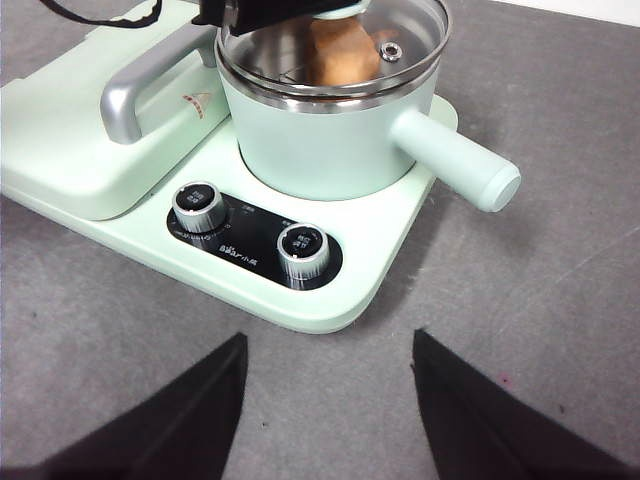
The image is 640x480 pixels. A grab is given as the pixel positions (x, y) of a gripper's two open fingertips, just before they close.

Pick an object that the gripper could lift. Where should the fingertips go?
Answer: [[188, 179], [221, 249]]

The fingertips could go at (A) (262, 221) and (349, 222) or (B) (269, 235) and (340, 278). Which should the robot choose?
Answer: B

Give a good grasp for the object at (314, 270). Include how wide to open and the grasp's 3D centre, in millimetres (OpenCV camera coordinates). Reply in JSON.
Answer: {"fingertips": [[264, 259], [344, 251]], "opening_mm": 54, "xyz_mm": [-16, 11, 299]}

